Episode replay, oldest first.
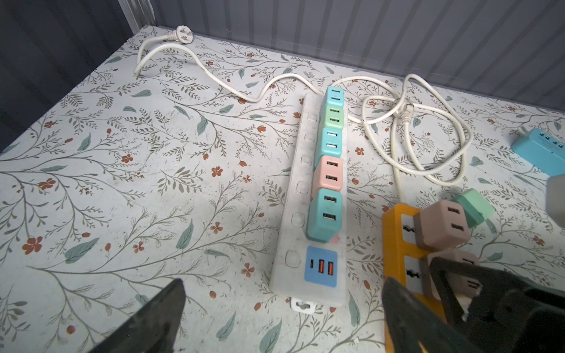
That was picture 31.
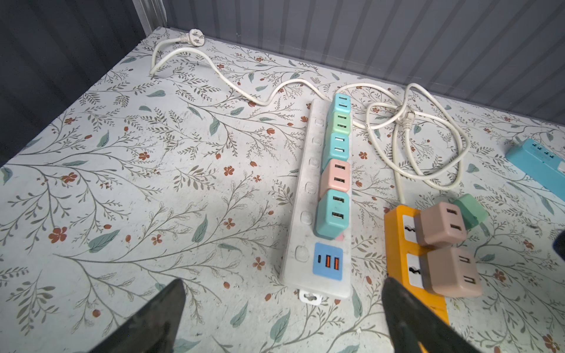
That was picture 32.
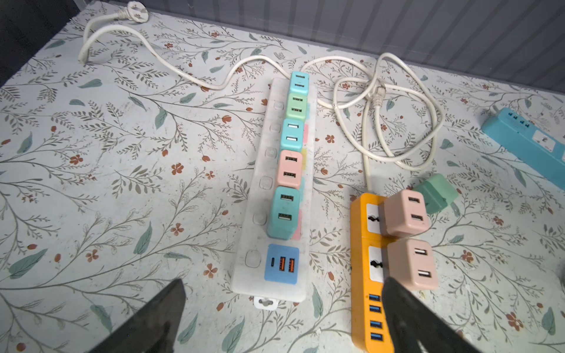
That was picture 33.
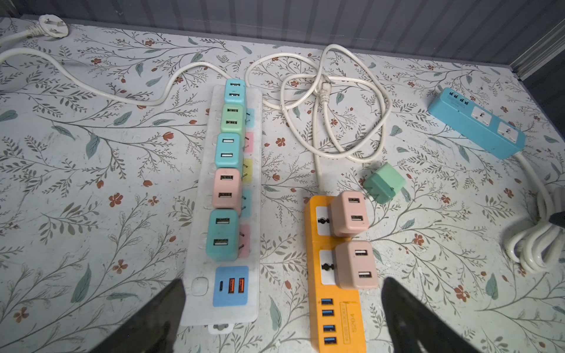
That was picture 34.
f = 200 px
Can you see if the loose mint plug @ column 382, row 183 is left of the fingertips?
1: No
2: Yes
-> 1
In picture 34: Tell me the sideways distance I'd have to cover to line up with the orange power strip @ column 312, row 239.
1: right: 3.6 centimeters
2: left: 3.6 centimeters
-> 1
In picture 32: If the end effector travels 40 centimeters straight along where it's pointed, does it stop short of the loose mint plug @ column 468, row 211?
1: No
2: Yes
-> 1
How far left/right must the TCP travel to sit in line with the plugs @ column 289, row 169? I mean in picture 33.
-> Right: 0.8 centimeters.
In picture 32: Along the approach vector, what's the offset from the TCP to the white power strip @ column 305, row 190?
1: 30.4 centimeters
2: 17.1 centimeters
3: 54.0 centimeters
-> 2
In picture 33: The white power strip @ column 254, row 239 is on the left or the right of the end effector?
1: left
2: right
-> 1
